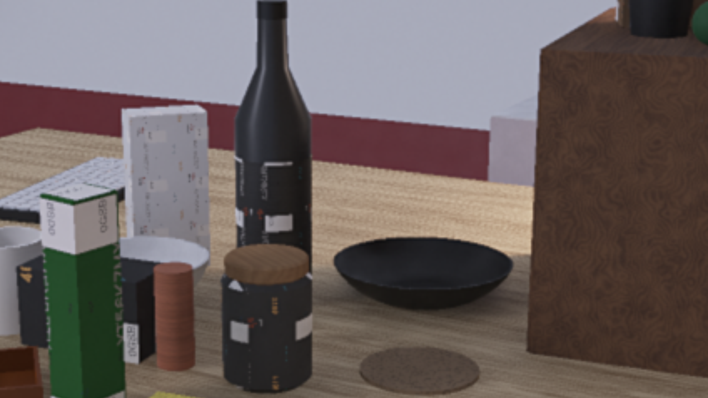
The bottle at pixel (273, 144) and pixel (247, 265): which is further from the camera?
(A) the bottle at pixel (273, 144) (B) pixel (247, 265)
A
How far is the bottle at pixel (273, 144) located from the box at pixel (167, 173)?
(A) 383 millimeters (B) 1577 millimeters (C) 188 millimeters (D) 777 millimeters
C
If I'm looking through this camera, how far away is the box at pixel (167, 173)?
(A) 2158 millimeters (B) 1405 millimeters (C) 915 millimeters (D) 3314 millimeters
B
Please tell me the depth of pixel (252, 357) as seen from the camera.
(A) 2565 millimeters (B) 1672 millimeters (C) 1090 millimeters (D) 3935 millimeters
C
From the viewpoint of this shot, is pixel (301, 273) under 3000 millimeters away?
(A) No (B) Yes
B
